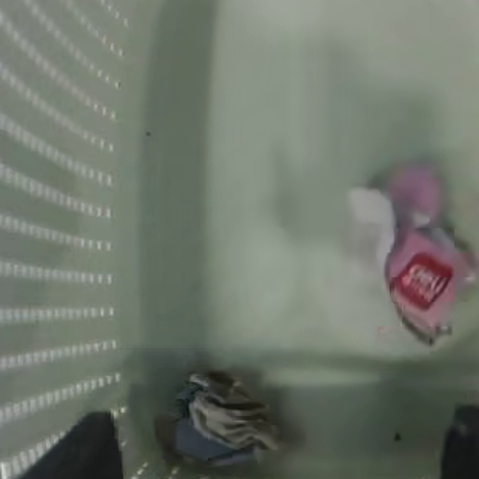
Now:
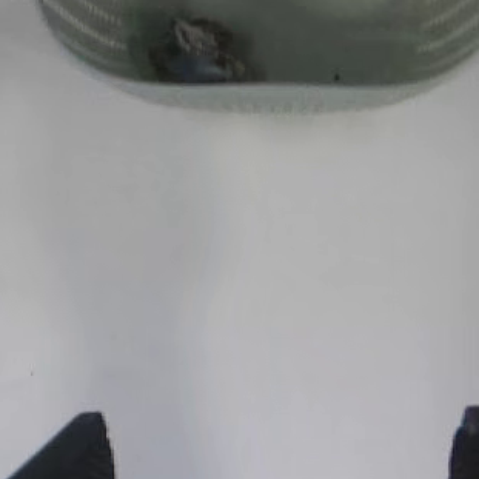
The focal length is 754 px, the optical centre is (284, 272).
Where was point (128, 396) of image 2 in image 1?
out of view
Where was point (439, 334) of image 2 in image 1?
out of view
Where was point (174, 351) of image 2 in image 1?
out of view
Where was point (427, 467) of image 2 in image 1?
out of view
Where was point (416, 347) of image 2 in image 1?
out of view
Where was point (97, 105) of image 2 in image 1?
hidden
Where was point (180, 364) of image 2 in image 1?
out of view
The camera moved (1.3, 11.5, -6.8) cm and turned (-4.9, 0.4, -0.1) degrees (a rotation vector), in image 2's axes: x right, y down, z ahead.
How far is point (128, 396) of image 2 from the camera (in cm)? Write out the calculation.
In image 1: out of view, so can't triangulate
Depth: about 32.6 cm
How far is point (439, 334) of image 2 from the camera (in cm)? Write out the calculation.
In image 1: out of view, so can't triangulate
Depth: about 32.8 cm
